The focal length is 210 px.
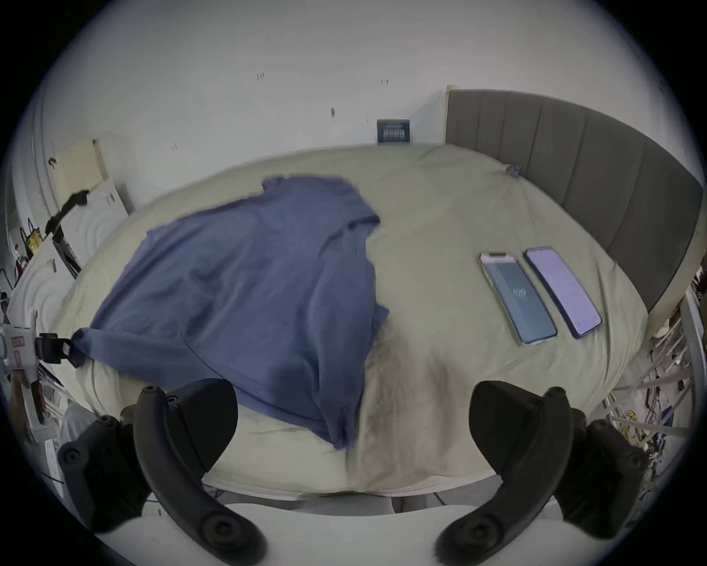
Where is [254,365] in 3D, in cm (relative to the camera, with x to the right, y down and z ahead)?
(-10.6, 8.7, 19.6)

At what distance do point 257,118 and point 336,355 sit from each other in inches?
48.04

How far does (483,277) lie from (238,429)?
326 mm

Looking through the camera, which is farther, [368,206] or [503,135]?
[503,135]

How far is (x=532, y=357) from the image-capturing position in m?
0.161

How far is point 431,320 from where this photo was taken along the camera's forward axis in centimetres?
20.9

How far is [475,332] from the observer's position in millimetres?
193

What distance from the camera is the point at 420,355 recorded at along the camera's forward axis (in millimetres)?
185

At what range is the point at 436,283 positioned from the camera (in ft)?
0.791

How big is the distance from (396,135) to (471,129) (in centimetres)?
43.8

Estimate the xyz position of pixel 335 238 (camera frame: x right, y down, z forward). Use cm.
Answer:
(-2.7, -6.7, 30.8)

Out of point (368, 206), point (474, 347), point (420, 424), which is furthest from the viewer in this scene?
point (368, 206)

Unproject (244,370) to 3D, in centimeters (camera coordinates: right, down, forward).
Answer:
(-11.8, 9.4, 19.3)

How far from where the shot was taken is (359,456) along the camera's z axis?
0.420ft

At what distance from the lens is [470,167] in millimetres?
478

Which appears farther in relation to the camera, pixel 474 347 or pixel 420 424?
pixel 474 347

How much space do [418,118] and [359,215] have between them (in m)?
0.994

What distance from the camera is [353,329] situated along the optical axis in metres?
0.194

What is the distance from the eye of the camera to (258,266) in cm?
27.8

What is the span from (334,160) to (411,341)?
635 mm

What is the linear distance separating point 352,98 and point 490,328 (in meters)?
1.153

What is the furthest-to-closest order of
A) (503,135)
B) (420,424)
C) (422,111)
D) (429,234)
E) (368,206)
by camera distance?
(422,111)
(503,135)
(368,206)
(429,234)
(420,424)

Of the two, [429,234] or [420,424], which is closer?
[420,424]
